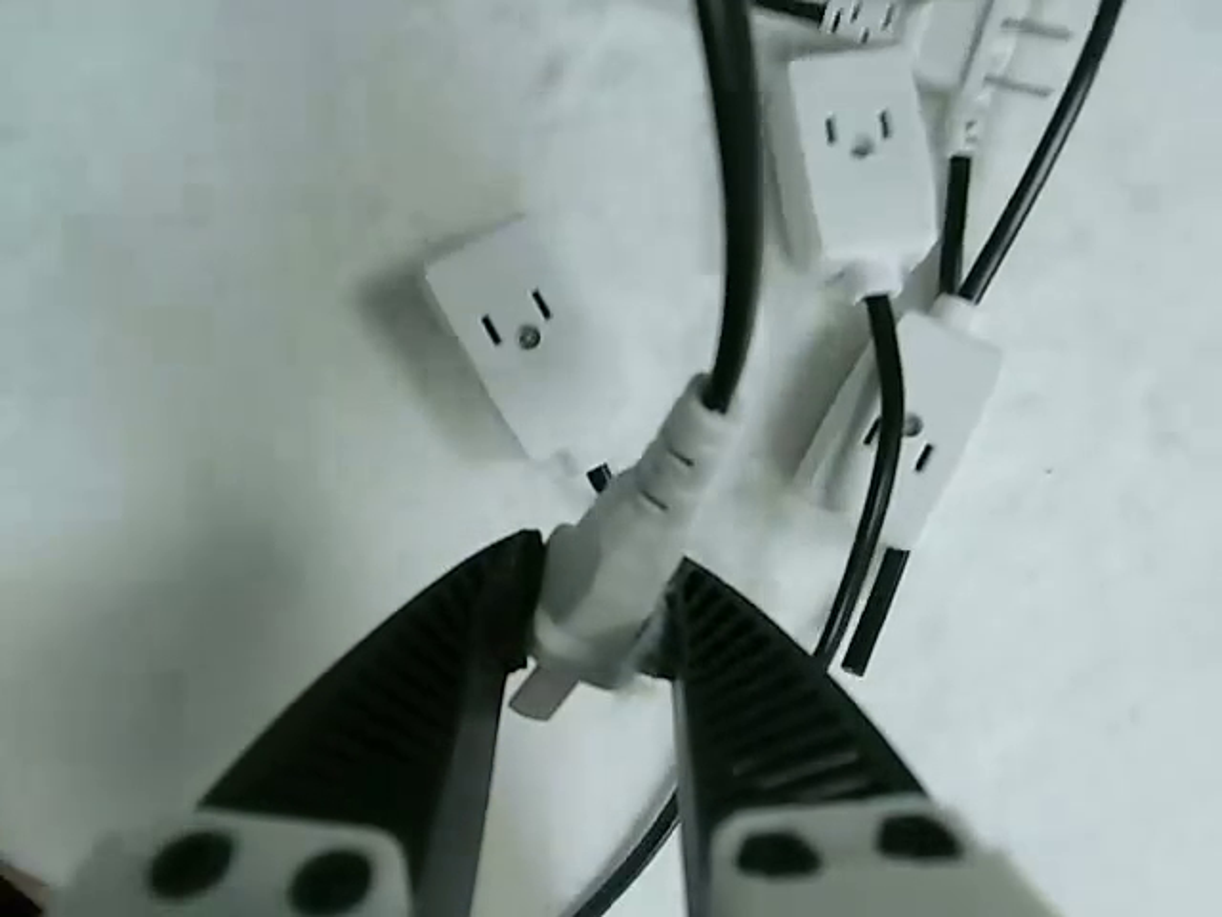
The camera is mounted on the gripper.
Prompt: The white plug at pixel (850, 144) width, in inches?
Response: 1.3 inches

Prompt: Please, the length of the white plug at pixel (850, 144), in inches?
Response: 2.1 inches

